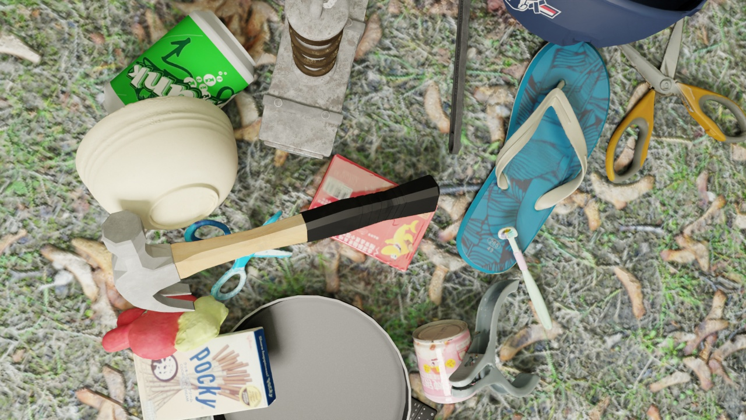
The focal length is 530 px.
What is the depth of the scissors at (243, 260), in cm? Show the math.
Edge pixels: (210, 292), (291, 254)
Physical size across the line of sight ≈ 9.7 cm
Size in the image = √((291 - 210)² + (292 - 254)²) = 89 px
Depth = focal length · physical size / size in the image = 530 · 9.7 / 89 = 57.8 cm
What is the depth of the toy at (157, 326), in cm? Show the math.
Edge pixels: (102, 340), (225, 319)
Physical size across the line of sight ≈ 13.3 cm
Size in the image = √((225 - 102)² + (340 - 319)²) = 125 px
Depth = focal length · physical size / size in the image = 530 · 13.3 / 125 = 56.4 cm
